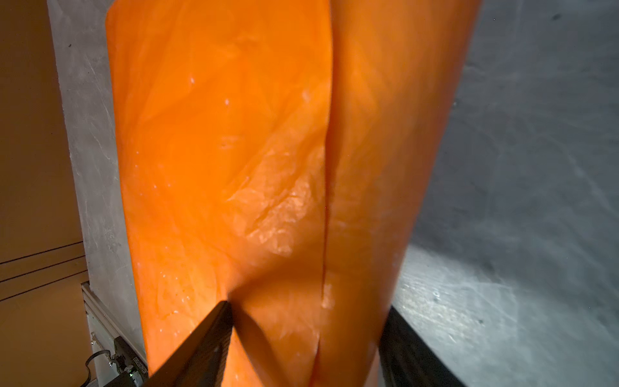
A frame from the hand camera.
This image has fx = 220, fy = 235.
Left of the end effector or right of it, where's the paper located at (x=234, y=134)?
left

